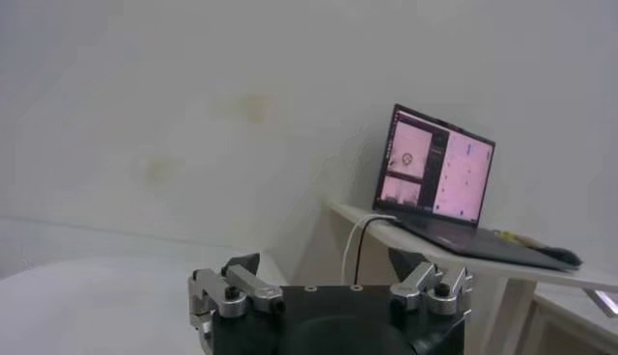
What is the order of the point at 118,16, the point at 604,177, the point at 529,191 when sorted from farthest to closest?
the point at 604,177 > the point at 529,191 > the point at 118,16

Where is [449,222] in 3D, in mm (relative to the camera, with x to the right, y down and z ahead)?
(358, 101, 824)

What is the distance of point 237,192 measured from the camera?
713mm

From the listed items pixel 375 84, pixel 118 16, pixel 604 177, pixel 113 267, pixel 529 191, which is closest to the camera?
pixel 113 267

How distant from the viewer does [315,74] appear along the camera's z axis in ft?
2.411

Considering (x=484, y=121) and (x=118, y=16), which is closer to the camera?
(x=118, y=16)

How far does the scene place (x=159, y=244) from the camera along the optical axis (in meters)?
0.633

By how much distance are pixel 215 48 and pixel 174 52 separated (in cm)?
8.1

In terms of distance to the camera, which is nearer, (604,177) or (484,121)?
(484,121)

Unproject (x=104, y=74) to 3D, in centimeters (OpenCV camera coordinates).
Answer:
(-38.7, -20.4, 59.0)

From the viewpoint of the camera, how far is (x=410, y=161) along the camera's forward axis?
76.6cm

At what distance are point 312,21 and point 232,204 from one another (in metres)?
0.450

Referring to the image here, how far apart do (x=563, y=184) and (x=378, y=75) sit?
2.758ft

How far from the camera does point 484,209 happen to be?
0.993 meters

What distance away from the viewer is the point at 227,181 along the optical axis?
0.701m

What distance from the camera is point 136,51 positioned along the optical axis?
0.602m

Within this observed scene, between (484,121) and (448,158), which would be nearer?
(448,158)

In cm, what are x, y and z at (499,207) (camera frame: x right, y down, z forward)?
(60.5, 7.9, 101.6)

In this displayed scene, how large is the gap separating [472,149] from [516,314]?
42.8 cm

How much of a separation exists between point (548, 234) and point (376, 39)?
0.943 m

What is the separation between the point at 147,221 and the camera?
2.148 feet

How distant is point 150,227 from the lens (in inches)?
25.90

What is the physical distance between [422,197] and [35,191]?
0.810 metres
